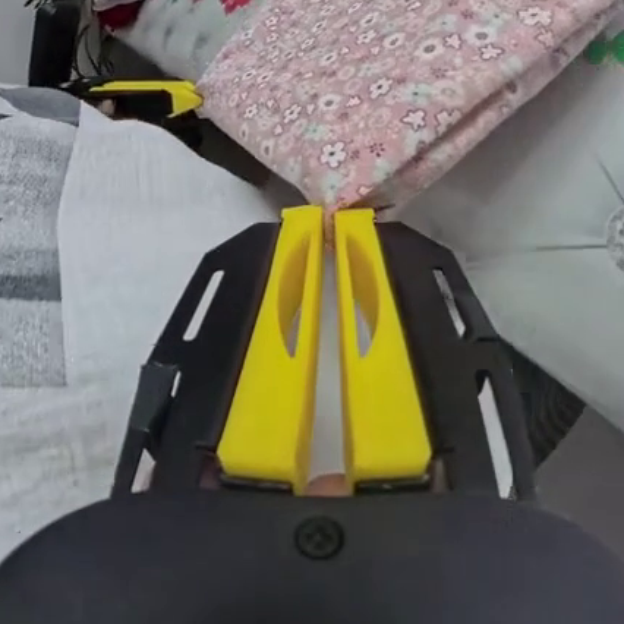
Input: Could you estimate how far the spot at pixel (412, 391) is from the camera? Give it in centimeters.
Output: approx. 7.5 cm
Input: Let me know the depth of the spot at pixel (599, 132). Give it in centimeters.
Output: approx. 16.3 cm
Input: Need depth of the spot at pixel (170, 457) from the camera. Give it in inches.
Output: approx. 2.6 in
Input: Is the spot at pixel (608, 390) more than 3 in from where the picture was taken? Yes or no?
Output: yes
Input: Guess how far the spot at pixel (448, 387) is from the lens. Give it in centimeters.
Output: approx. 7.4 cm
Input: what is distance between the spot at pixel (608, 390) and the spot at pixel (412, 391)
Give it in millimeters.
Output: approx. 170 mm
